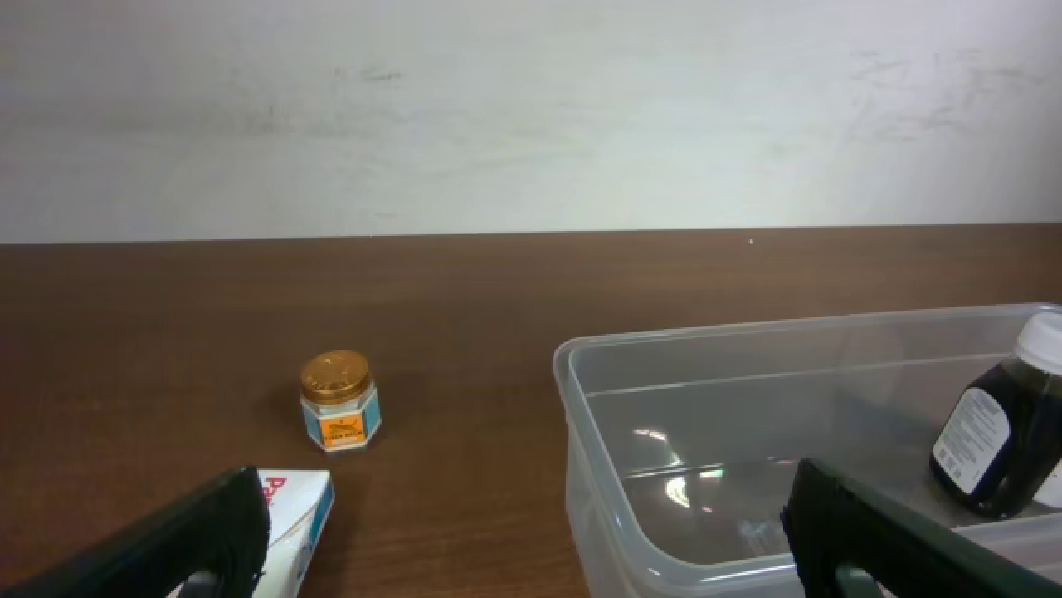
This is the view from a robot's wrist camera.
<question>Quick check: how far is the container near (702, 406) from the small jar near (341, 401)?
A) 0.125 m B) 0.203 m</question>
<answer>B</answer>
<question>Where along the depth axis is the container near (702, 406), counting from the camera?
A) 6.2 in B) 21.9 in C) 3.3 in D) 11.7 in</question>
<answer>D</answer>
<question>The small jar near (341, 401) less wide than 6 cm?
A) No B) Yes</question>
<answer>B</answer>
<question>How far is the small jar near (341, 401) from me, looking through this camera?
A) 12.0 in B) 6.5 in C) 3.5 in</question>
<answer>A</answer>
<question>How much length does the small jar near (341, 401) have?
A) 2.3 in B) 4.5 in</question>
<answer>A</answer>
